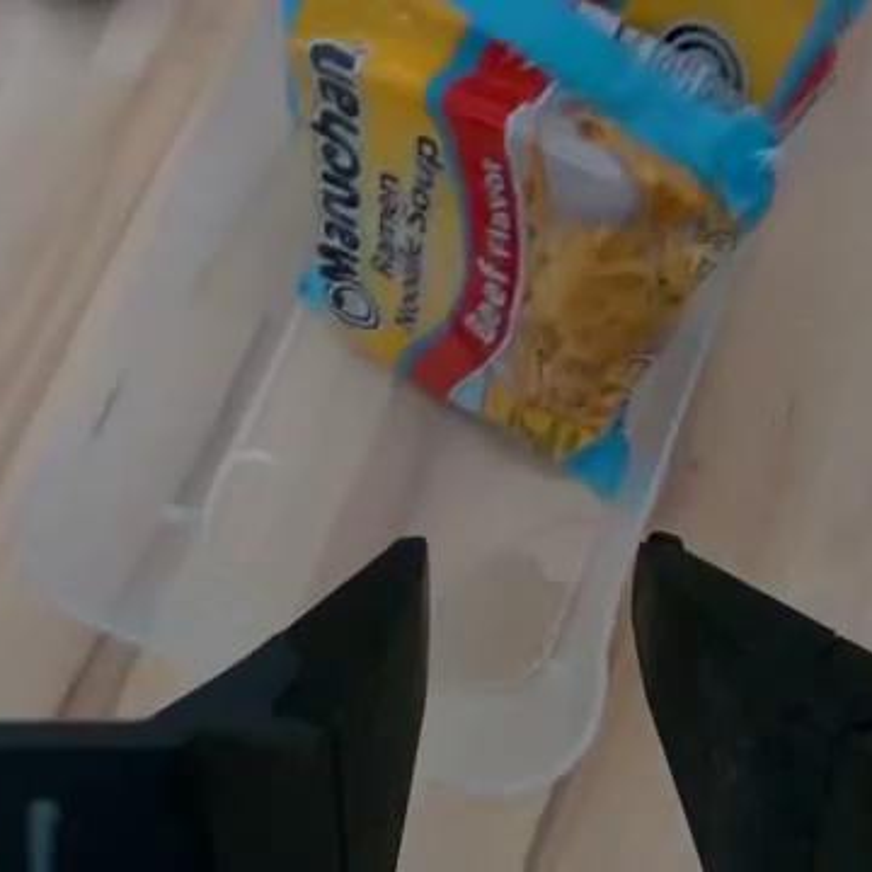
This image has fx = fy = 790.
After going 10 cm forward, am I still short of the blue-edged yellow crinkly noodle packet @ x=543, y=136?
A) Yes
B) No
B) No
